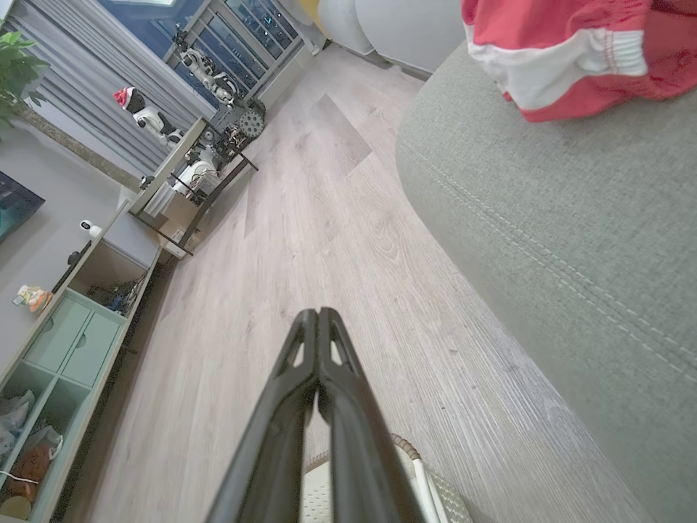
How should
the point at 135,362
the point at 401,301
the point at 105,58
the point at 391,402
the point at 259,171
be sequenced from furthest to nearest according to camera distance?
the point at 105,58 → the point at 259,171 → the point at 135,362 → the point at 401,301 → the point at 391,402

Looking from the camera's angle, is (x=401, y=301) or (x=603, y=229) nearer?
(x=603, y=229)

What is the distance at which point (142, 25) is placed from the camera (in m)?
3.069

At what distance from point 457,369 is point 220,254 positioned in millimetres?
1507

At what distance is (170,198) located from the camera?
7.365 feet

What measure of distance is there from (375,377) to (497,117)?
1.732 ft

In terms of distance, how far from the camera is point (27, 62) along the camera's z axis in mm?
2313

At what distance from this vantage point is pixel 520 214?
24.7 cm

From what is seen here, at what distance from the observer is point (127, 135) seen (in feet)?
10.124

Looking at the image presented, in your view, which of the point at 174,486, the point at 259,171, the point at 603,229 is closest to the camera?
the point at 603,229

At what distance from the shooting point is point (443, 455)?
540mm

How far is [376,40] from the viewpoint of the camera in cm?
133.9

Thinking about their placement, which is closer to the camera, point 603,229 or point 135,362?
point 603,229

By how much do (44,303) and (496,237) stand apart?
7.182 feet

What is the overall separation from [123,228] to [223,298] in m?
1.096

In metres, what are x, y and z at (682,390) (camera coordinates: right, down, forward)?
(0.137, 0.053, 0.158)

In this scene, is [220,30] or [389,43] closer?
[389,43]

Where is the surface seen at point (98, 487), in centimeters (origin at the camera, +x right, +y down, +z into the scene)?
(-95.1, 86.3, 128.9)

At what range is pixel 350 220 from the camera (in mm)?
1126

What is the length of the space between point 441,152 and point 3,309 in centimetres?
223.1

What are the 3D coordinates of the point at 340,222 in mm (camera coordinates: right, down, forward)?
(-27, -121, 1168)

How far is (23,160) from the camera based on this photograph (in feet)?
7.432

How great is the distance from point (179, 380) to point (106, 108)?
2.846 m
